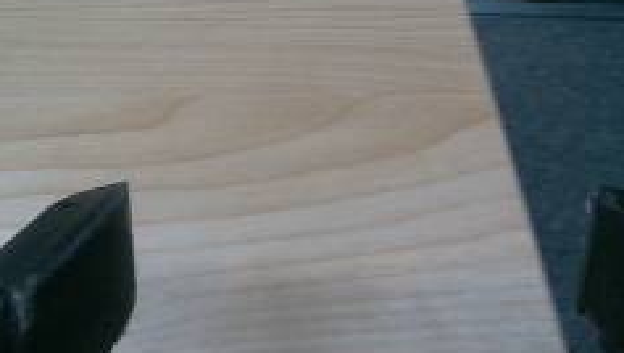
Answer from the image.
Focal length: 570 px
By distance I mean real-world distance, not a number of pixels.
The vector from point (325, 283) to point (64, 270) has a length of 0.074 m.
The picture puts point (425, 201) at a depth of 0.152 m.
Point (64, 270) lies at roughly 0.071 m from the camera.
